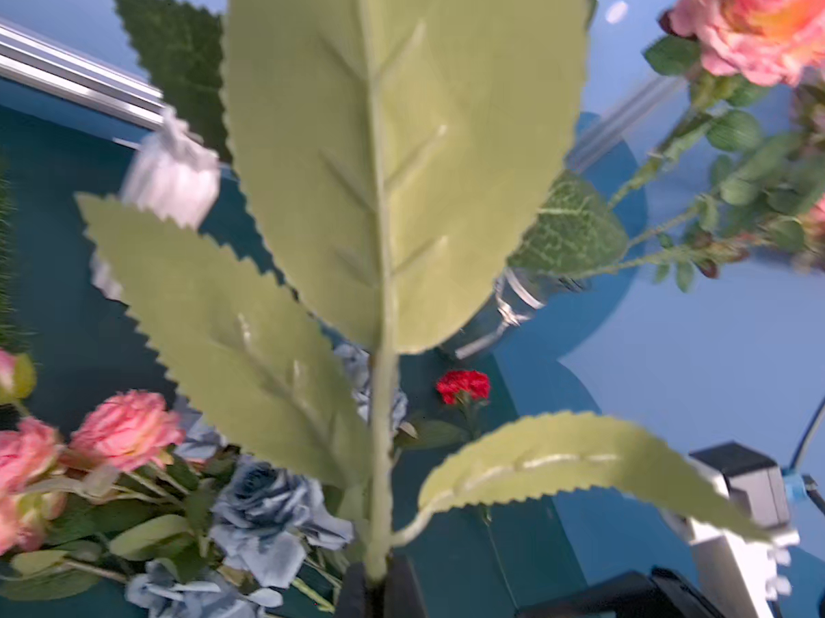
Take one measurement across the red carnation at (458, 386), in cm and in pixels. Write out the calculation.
Physical size: about 6.8 cm
Endpoints: (437, 389), (489, 382)
Size in the image = sqrt((489 - 437)^2 + (389 - 382)^2) = 52 px
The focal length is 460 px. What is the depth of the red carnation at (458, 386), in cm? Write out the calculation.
Distance = focal length * physical size / size in the image = 460 * 6.8 / 52 = 60.2 cm
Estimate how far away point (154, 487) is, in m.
0.307
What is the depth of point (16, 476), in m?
0.251
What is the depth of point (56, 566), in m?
0.278
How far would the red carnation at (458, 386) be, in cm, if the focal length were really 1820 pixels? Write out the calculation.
Distance = focal length * physical size / size in the image = 1820 * 6.8 / 52 = 238.0 cm
